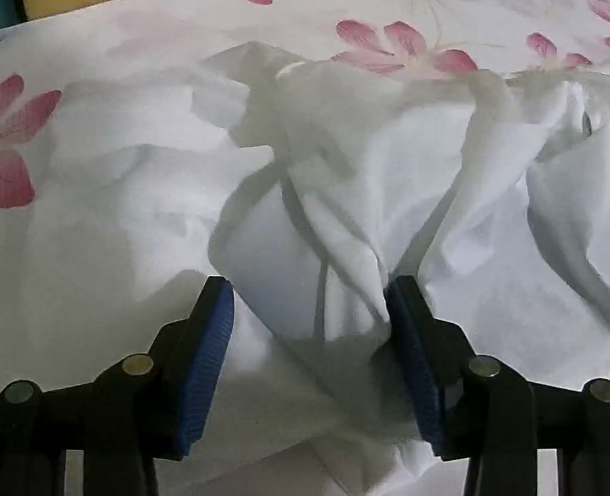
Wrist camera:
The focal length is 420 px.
Depth reading at point (x=429, y=250)?
[1] 10.6 inches
[2] 3.1 inches
[3] 4.6 inches
[4] 7.0 inches
-> [3]
Roughly how far is point (x=306, y=438) from point (x=177, y=109) in the actual scene?
[1] 8.3 inches
[2] 21.6 inches
[3] 5.2 inches
[4] 13.4 inches
-> [3]
How far back from the lens is point (x=313, y=196)?
[1] 4.6 inches
[2] 8.9 inches
-> [1]
In this picture, how far from the camera is point (x=379, y=456)?
[1] 2.1 inches
[2] 4.1 inches
-> [2]
When you look at this picture and think about how far things are from the camera, which would you say is nearer, point (x=343, y=223) or point (x=177, y=109)?
[1] point (x=343, y=223)
[2] point (x=177, y=109)
-> [1]
what depth is point (x=602, y=295) at
[1] 0.5 inches
[2] 1.1 inches
[3] 4.8 inches
[4] 2.3 inches
-> [3]
